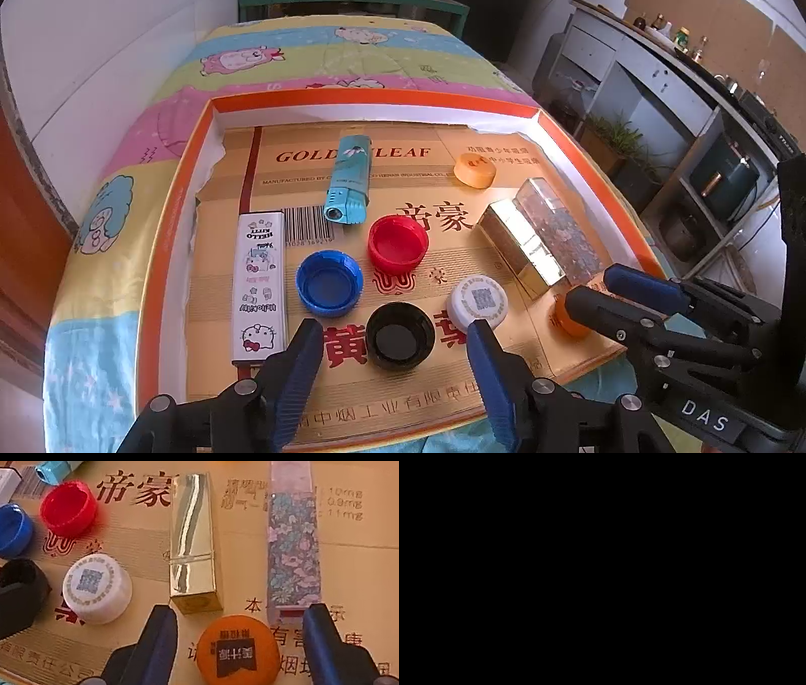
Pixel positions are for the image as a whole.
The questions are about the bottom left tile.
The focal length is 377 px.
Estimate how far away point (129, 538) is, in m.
0.17
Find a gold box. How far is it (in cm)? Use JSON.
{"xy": [193, 541], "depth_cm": 14.7}
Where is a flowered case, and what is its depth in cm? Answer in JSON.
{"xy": [293, 532], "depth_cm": 14.2}
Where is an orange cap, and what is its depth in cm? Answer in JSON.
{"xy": [239, 657], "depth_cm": 12.2}
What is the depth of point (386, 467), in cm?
18.2
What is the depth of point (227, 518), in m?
0.17
